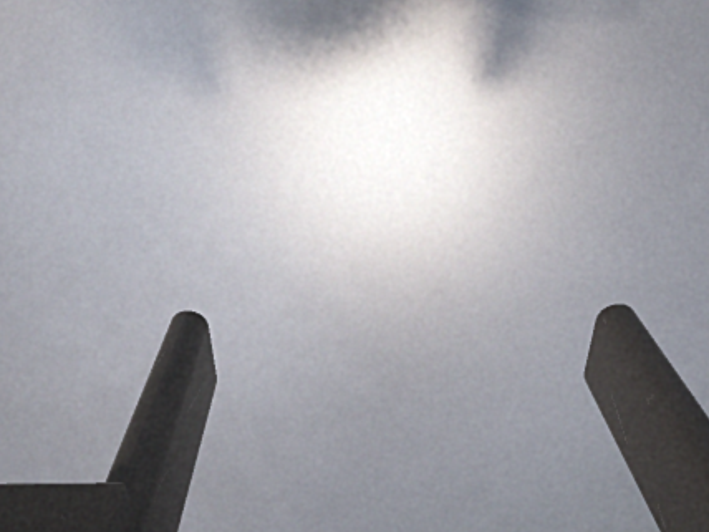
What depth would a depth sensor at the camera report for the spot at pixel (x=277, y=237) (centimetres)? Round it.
Maybe 25 centimetres.
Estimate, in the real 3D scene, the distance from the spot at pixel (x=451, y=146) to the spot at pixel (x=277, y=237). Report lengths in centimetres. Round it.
Close to 8 centimetres.
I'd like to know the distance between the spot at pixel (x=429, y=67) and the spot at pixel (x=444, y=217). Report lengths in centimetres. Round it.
That's roughly 6 centimetres.
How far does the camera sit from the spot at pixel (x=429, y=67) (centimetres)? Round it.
About 22 centimetres.
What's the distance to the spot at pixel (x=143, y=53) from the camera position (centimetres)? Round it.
It's about 21 centimetres away.
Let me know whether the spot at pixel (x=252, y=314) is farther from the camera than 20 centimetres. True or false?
True
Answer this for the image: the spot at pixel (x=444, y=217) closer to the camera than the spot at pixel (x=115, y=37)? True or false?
False
